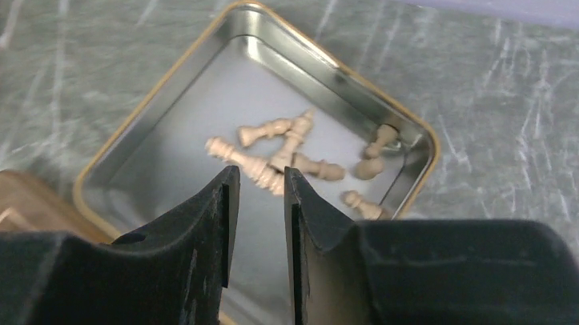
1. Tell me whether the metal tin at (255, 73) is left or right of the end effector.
left
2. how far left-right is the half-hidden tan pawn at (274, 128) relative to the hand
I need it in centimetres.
0.5 cm right
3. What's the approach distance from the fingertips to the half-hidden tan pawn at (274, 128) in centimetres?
9.7 cm
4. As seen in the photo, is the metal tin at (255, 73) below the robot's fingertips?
no
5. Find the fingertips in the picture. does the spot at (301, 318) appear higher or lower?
lower
